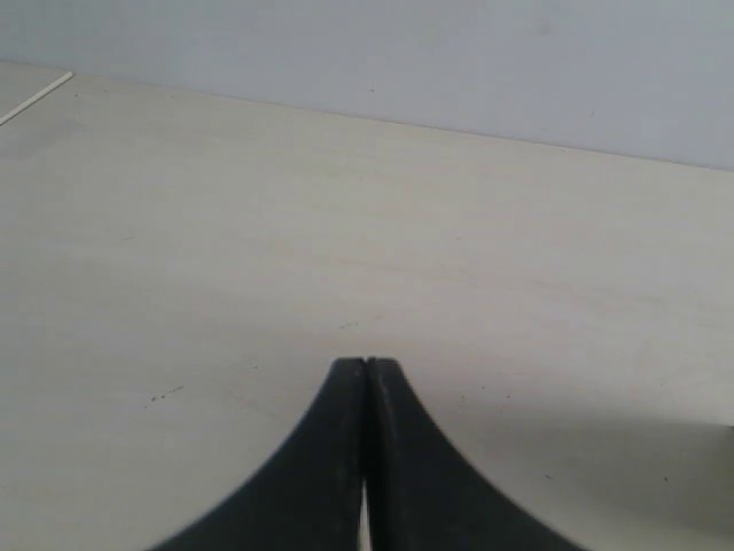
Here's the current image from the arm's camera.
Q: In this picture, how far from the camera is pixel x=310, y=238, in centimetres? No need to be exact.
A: 46 centimetres
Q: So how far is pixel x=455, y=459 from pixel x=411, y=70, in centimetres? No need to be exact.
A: 60 centimetres
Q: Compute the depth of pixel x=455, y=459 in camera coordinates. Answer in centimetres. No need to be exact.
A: 8 centimetres
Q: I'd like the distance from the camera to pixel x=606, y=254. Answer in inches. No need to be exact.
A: 19 inches
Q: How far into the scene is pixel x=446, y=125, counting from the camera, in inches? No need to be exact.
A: 26 inches
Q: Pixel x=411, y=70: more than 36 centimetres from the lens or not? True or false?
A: true
